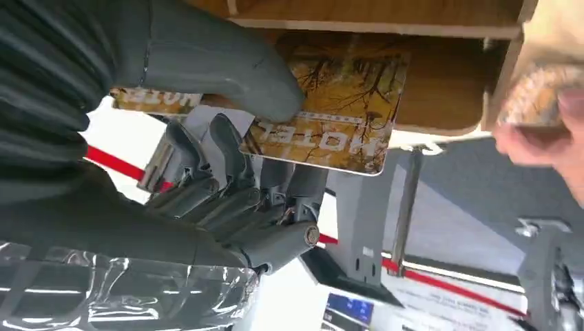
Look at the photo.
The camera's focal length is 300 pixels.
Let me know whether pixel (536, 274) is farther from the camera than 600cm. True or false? False
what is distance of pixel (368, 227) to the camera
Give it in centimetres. 128.1cm
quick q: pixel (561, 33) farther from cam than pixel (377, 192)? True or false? False
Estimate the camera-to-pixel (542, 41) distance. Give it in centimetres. 24.7cm
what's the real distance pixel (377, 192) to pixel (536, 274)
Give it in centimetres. 233.6cm
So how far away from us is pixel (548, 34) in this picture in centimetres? 24.0cm
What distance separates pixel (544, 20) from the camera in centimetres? 22.9cm
